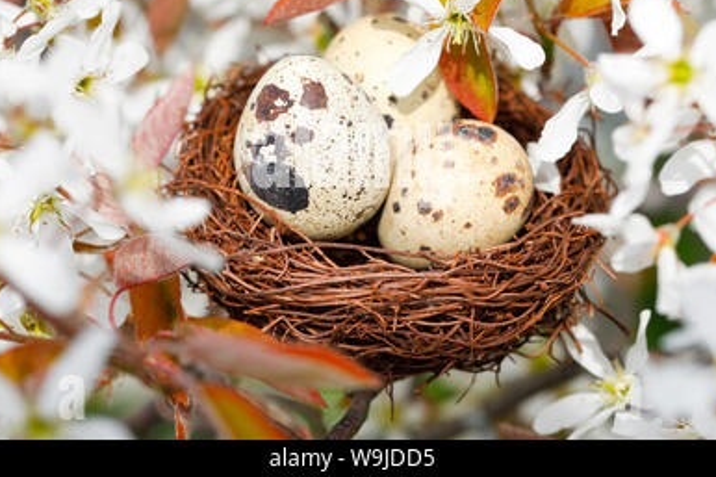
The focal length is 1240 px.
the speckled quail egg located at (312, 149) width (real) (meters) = 0.030
